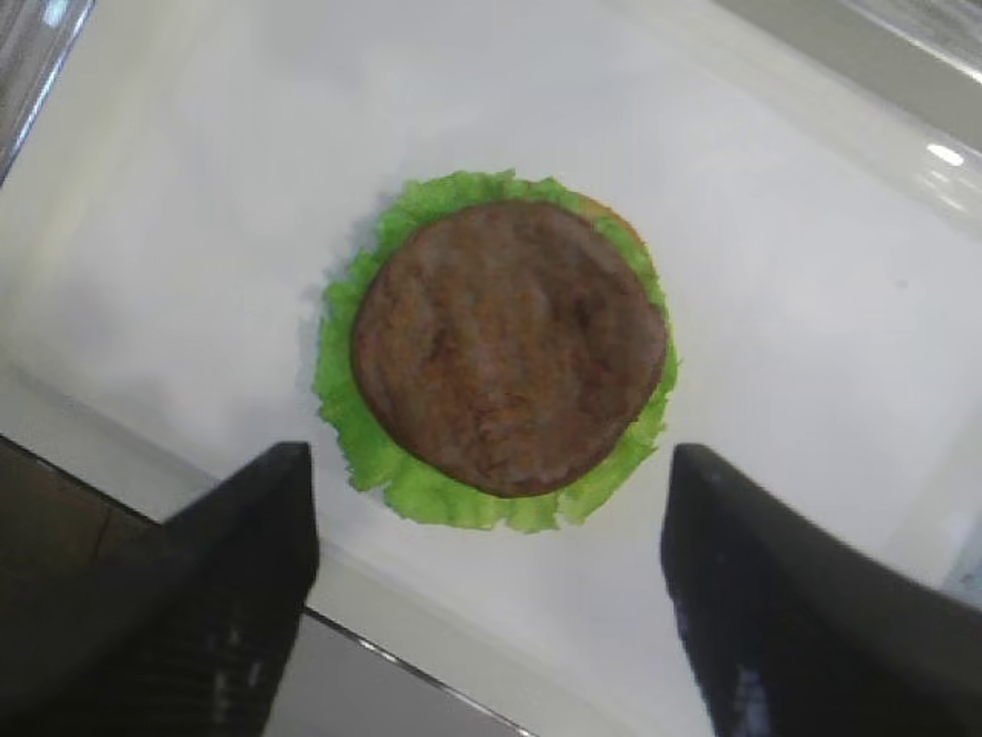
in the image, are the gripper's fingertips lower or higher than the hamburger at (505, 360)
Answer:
Lower
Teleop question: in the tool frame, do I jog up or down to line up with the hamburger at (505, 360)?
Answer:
Down
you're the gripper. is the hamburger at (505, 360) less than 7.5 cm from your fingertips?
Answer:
Nope
